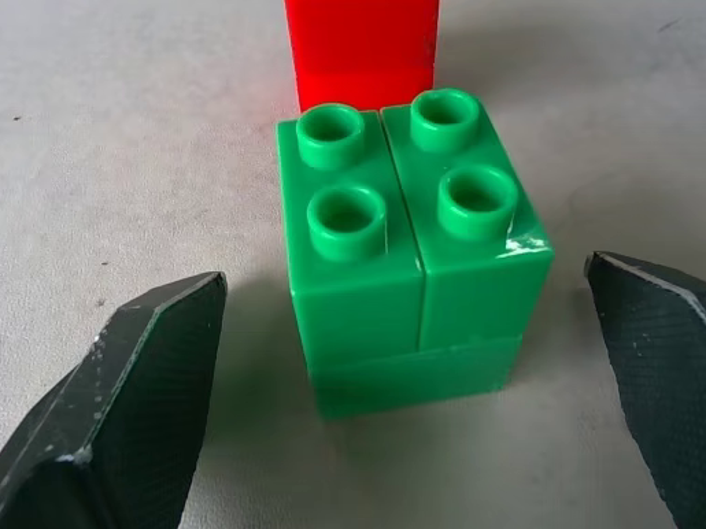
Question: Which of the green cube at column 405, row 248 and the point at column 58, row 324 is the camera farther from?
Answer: point at column 58, row 324

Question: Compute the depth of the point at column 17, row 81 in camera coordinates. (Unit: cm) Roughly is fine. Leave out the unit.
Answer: 15

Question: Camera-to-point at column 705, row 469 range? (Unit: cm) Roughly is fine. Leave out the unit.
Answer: 7

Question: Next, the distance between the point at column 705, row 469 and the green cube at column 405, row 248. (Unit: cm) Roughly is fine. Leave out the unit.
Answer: 5

